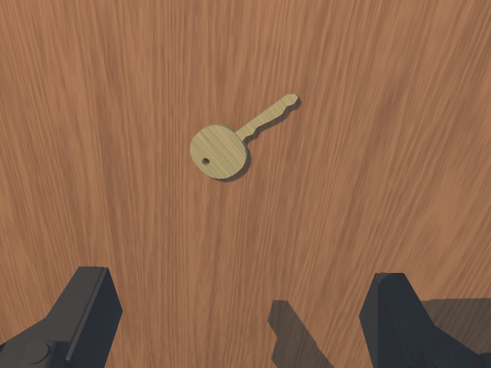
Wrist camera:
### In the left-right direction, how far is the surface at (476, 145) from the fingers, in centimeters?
Estimate: 10 cm right.

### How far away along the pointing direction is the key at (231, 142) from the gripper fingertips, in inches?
3 in or so.

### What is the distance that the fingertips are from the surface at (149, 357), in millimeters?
My estimate: 201 mm.

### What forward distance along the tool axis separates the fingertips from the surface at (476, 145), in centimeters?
About 7 cm.

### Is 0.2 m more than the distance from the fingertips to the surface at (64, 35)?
Yes.

